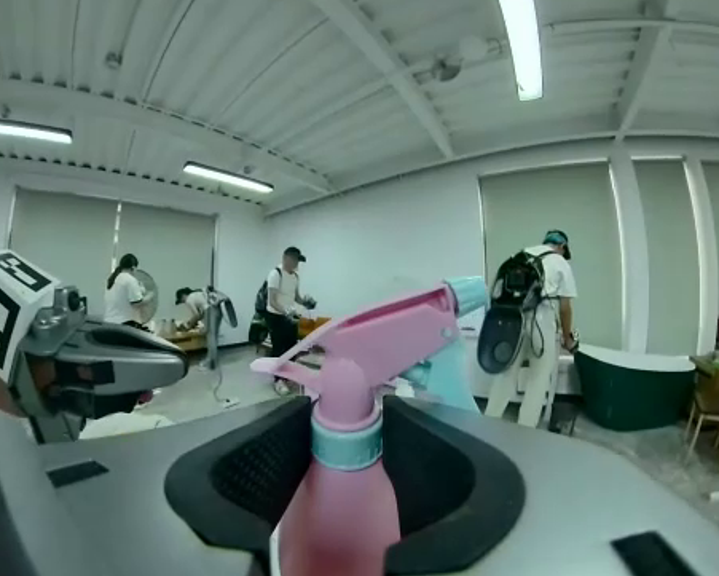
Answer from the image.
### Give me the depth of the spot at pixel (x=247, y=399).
2.42 m.

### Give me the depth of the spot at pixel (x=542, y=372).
1.35 m.

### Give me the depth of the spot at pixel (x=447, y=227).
2.82 m.

